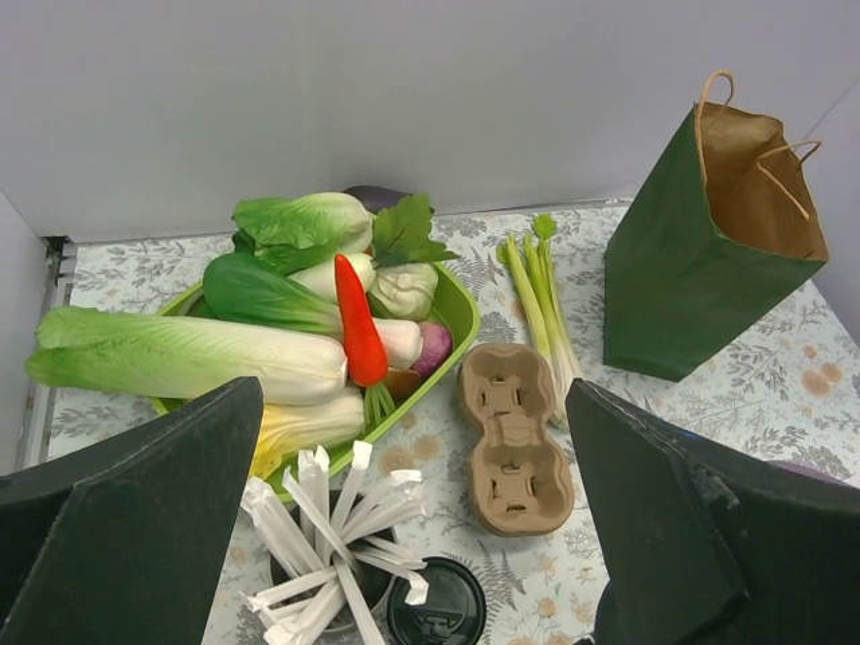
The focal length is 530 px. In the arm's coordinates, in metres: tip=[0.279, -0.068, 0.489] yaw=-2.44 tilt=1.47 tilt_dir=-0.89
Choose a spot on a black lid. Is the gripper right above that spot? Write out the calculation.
Black lid: pixel (452, 617)
Spot straight below the gripper: (357, 586)
Gap right in the picture ≈ 0.094 m
Gap up in the picture ≈ -0.020 m
Picture right, in the arm's axes = (cos(yaw), sin(yaw)) = (cos(-2.44), sin(-2.44)) = (-0.764, -0.645)
Picture up, in the arm's axes = (-sin(yaw), cos(yaw)) = (0.645, -0.764)
Move = gap right * picture right + gap up * picture up = 0.094 * (-0.764, -0.645) + (-0.020) * (0.645, -0.764) = (-0.085, -0.045) m
Goal = tip + move = (0.279, -0.068) + (-0.085, -0.045) = (0.194, -0.113) m
Distance to move = sqrt((-0.085)^2 + (-0.045)^2) = 0.096 m
Lined up (within 0.02 m)? 0.096 >= 0.02, so no
